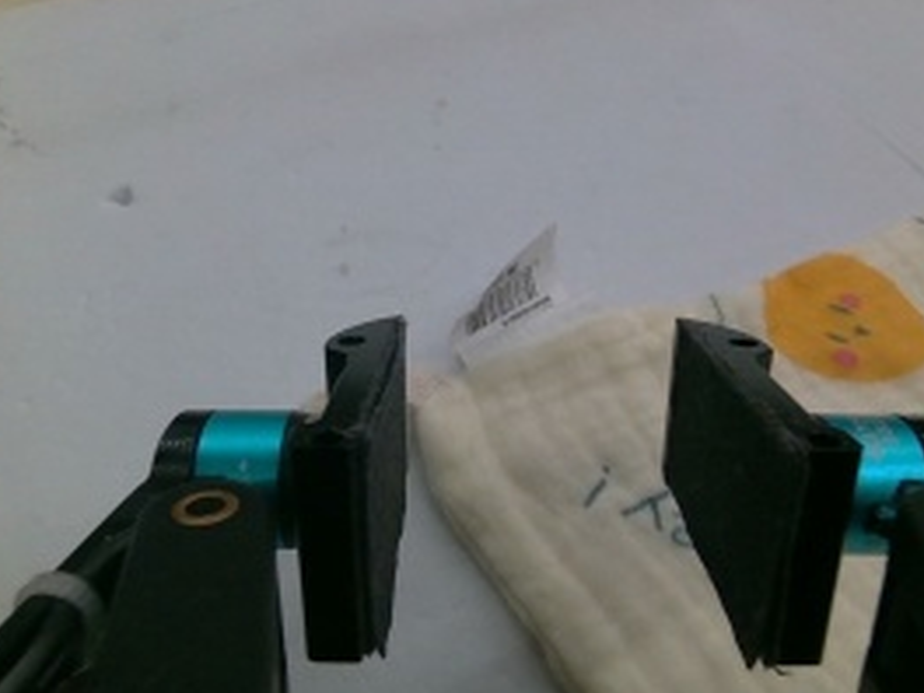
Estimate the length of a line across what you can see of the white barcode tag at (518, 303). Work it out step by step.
Actual span ≈ 1.4 cm
Edge pixels: (494, 279), (536, 321)
Apparent span = √((536 − 494)² + (321 − 279)²) = 59 px
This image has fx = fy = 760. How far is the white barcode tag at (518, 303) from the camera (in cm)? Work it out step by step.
Depth = focal length × actual span / apparent span = 760 × 1.4 / 59 = 18.0 cm
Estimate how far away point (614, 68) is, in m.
0.217
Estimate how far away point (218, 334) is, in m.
0.160
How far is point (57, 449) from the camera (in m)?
0.143
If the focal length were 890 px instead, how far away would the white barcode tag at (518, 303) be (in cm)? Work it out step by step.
Depth = focal length × actual span / apparent span = 890 × 1.4 / 59 = 21.1 cm
